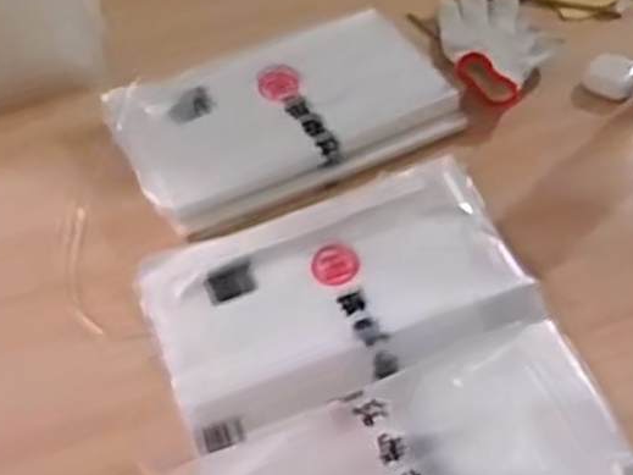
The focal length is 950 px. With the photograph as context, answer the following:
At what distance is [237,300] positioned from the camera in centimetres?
78.0

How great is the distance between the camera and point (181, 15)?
113.8 cm

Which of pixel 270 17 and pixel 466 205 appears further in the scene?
pixel 270 17

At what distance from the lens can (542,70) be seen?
0.943 metres

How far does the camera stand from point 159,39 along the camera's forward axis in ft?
3.627

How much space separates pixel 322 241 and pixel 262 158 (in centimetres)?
10.0

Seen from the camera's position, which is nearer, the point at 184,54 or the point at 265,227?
the point at 265,227

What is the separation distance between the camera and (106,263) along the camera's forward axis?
826 millimetres

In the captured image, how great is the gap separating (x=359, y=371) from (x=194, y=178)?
0.240 m

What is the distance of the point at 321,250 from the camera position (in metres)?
0.810

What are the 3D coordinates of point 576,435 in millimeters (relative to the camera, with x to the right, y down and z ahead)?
(172, 131, 618)

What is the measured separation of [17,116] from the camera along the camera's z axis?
0.975m

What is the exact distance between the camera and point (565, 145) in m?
0.893

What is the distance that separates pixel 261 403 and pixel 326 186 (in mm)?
227

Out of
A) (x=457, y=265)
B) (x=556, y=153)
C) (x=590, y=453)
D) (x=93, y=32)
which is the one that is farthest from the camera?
(x=93, y=32)

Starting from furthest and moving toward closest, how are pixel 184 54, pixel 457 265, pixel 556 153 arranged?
1. pixel 184 54
2. pixel 556 153
3. pixel 457 265

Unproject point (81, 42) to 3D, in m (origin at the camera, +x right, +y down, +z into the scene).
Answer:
(-0.238, -0.197, 0.976)

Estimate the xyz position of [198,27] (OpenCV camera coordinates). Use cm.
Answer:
(-13.8, -24.5, 112.2)

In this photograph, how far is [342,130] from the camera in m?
0.877

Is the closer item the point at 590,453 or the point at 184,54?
the point at 590,453

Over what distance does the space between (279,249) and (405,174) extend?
134 millimetres

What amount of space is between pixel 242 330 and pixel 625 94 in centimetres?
44.5

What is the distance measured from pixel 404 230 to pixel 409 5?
1.121ft
